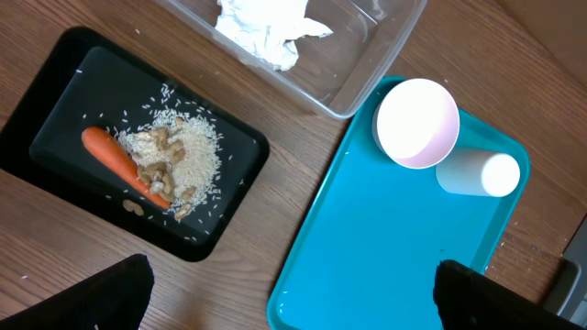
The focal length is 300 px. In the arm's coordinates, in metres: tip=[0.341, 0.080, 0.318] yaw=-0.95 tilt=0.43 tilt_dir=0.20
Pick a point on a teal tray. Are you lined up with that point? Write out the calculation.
Teal tray: pixel (388, 225)
Spot straight below the gripper: (251, 175)
Offset right in the picture ≈ 0.208 m
Offset up in the picture ≈ -0.076 m
Picture right, in the arm's axes = (cos(yaw), sin(yaw)) = (cos(-0.95), sin(-0.95)) = (0.582, -0.813)
Picture up, in the arm's axes = (-sin(yaw), cos(yaw)) = (0.813, 0.582)
Move = offset right × picture right + offset up × picture up = 0.208 × (0.582, -0.813) + (-0.076) × (0.813, 0.582) = (0.059, -0.213) m
Goal = tip + move = (0.341, 0.080) + (0.059, -0.213) = (0.400, -0.133) m
Distance to move = √(0.059² + (-0.213)²) = 0.221 m
Lined up (within 0.02 m)? 0.221 ≥ 0.02, so no
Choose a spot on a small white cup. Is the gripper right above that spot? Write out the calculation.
Small white cup: pixel (478, 172)
Spot straight below the gripper: (251, 175)
Offset right in the picture ≈ 0.291 m
Offset up in the picture ≈ 0.011 m
Picture right, in the arm's axes = (cos(yaw), sin(yaw)) = (cos(-0.95), sin(-0.95)) = (0.582, -0.813)
Picture up, in the arm's axes = (-sin(yaw), cos(yaw)) = (0.813, 0.582)
Move = offset right × picture right + offset up × picture up = 0.291 × (0.582, -0.813) + 0.011 × (0.813, 0.582) = (0.178, -0.230) m
Goal = tip + move = (0.341, 0.080) + (0.178, -0.230) = (0.519, -0.150) m
Distance to move = √(0.178² + (-0.230)²) = 0.291 m
Lined up (within 0.02 m)? 0.291 ≥ 0.02, so no
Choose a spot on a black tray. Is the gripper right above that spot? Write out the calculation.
Black tray: pixel (93, 82)
Spot straight below the gripper: (251, 175)
Offset right in the picture ≈ -0.197 m
Offset up in the picture ≈ 0.119 m
Picture right, in the arm's axes = (cos(yaw), sin(yaw)) = (cos(-0.95), sin(-0.95)) = (0.582, -0.813)
Picture up, in the arm's axes = (-sin(yaw), cos(yaw)) = (0.813, 0.582)
Move = offset right × picture right + offset up × picture up = -0.197 × (0.582, -0.813) + 0.119 × (0.813, 0.582) = (-0.018, 0.229) m
Goal = tip + move = (0.341, 0.080) + (-0.018, 0.229) = (0.323, 0.309) m
Distance to move = √((-0.018)² + 0.229²) = 0.230 m
Lined up (within 0.02 m)? 0.230 ≥ 0.02, so no
